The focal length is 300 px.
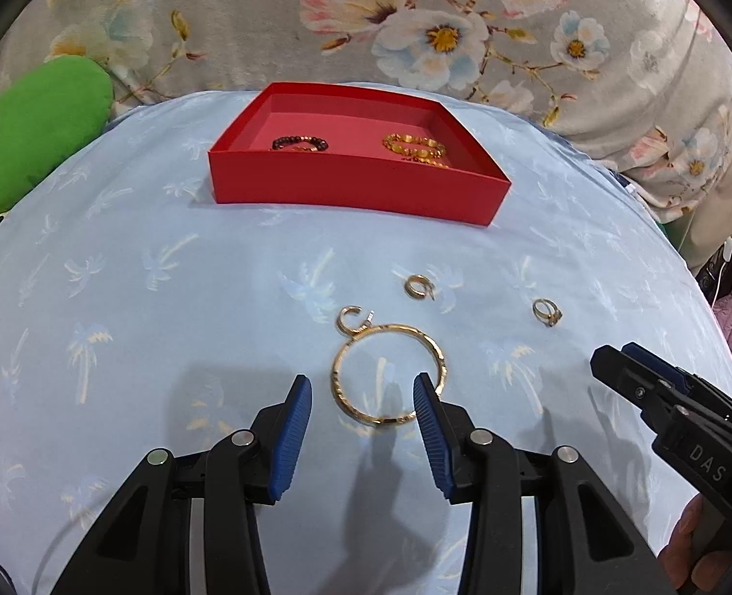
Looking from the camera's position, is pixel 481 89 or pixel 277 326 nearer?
pixel 277 326

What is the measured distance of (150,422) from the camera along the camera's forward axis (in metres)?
0.109

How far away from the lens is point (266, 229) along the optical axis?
199 mm

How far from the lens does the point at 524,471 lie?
64 mm

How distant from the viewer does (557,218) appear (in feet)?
0.996

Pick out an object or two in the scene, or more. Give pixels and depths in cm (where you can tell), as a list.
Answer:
- pale blue palm-print cloth (142, 260): 16.5 cm
- amber bead bracelet (414, 146)
- thin gold bangle (388, 372)
- dark bead bracelet (300, 144)
- open red cardboard box (361, 194): 21.9 cm
- small gold open hoop earring (351, 320)

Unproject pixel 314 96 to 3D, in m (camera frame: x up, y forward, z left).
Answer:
(0.278, 0.342, 0.070)

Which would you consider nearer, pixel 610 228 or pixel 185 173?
pixel 185 173

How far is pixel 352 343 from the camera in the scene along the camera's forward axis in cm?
15.9

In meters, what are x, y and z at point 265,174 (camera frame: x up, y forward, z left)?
(0.090, 0.197, 0.073)

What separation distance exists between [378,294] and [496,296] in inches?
3.40

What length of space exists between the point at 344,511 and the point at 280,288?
126 millimetres

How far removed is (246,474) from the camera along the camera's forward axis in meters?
0.064

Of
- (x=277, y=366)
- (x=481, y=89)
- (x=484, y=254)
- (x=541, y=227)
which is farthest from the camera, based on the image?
(x=481, y=89)

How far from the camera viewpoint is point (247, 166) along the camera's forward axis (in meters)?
0.190

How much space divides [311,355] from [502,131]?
49.2 centimetres

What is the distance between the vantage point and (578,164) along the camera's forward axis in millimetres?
481

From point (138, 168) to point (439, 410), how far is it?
352mm
